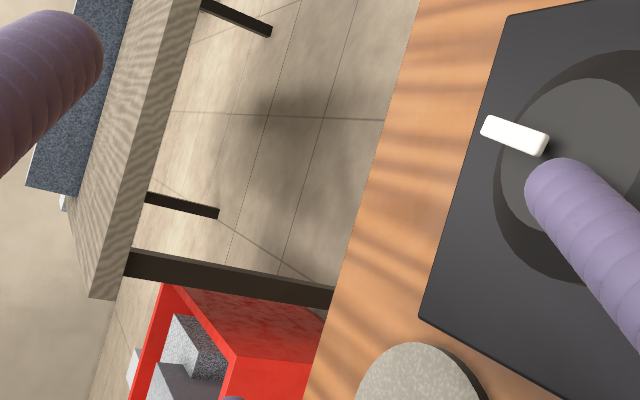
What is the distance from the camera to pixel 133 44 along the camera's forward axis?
5.210 ft

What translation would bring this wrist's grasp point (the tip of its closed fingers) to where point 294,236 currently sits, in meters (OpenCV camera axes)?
(-0.093, 0.136, 1.986)

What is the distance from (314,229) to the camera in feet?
6.57

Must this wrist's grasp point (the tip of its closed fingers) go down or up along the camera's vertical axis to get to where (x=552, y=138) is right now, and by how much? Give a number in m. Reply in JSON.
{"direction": "up", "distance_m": 0.024}

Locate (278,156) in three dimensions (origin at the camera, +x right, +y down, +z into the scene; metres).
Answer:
(-0.189, -0.198, 2.453)

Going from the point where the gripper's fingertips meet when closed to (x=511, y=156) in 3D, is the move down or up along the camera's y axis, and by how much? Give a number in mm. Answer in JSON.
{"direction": "up", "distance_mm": 20}

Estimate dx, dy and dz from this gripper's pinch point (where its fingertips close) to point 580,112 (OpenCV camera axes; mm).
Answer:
(71, -30, -9)

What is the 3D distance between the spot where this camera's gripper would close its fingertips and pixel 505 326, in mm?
89

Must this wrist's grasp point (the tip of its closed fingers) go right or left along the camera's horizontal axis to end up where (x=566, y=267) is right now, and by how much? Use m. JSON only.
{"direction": "right", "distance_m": 0.067}

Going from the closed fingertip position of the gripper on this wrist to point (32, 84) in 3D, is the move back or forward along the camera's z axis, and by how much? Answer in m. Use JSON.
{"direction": "back", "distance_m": 0.061}

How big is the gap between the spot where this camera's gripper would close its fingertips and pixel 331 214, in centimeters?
178.3

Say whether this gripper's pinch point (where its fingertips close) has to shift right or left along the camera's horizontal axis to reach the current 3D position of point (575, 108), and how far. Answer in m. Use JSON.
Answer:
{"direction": "right", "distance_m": 0.070}

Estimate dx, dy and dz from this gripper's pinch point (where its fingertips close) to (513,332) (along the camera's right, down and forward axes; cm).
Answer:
(7.2, 3.6, 3.9)

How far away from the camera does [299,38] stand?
8.459 ft

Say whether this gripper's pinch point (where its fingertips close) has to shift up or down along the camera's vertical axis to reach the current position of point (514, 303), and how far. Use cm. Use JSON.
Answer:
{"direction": "down", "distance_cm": 2.7}

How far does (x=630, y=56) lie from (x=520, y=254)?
56mm

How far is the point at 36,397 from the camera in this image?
4563 mm

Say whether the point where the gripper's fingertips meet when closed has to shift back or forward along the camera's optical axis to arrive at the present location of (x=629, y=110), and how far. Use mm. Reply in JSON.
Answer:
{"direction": "back", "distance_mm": 20}

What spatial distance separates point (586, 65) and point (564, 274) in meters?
0.05

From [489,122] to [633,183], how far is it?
0.04 metres
